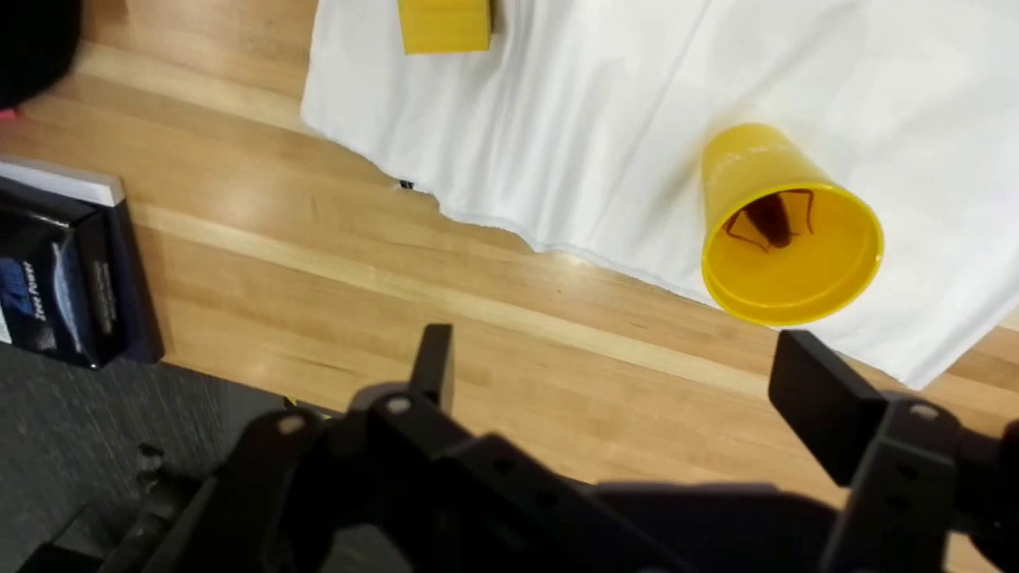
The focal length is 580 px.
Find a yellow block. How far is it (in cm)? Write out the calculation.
Pixel: (447, 25)
Opposite edges: (401, 27), (490, 27)
Size in pixels = 490 - 401 = 89 px
Real size ≈ 5.1 cm
Distance = focal length * real size / size in pixels = 580 * 5.1 / 89 = 33.2 cm
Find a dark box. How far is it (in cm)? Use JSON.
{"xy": [58, 299], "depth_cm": 51.2}
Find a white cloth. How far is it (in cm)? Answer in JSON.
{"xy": [550, 128], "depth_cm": 41.2}
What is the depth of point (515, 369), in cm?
55.2
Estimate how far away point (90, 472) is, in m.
2.433
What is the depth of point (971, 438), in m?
0.116
